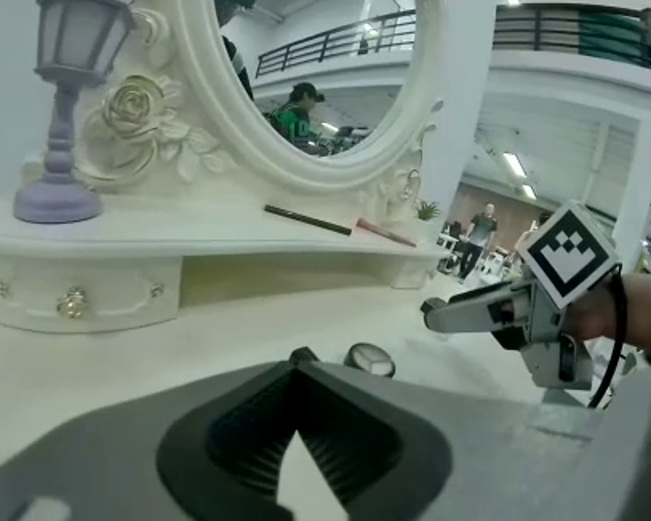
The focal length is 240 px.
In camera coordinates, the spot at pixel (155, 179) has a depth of 22.4 centimetres.
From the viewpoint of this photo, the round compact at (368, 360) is 22.8 centimetres away.
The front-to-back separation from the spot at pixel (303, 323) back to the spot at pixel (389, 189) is 22.4 centimetres.
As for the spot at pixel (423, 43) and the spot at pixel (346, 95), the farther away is the spot at pixel (346, 95).
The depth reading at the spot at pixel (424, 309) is 41.3 centimetres.
